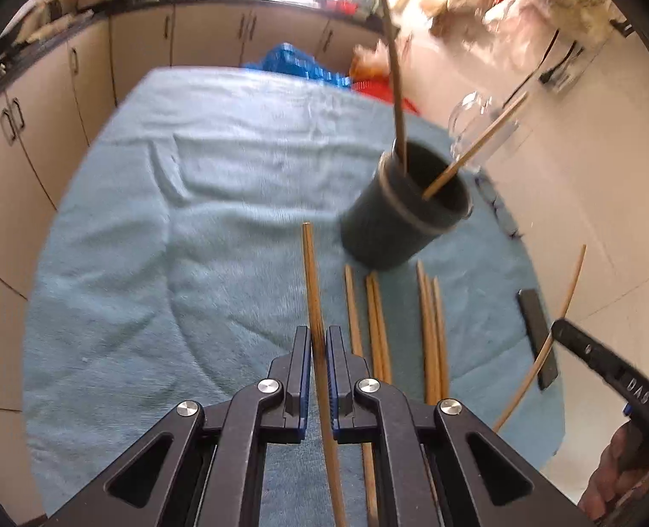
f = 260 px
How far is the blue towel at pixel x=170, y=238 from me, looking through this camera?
Maybe 7.5 inches.
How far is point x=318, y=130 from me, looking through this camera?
Maybe 12.9 inches.
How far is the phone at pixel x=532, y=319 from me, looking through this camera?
Maybe 11.9 inches.
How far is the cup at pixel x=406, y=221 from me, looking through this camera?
Maybe 7.2 inches.
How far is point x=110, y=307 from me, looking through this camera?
Maybe 5.8 inches.
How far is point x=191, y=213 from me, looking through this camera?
Maybe 8.1 inches.
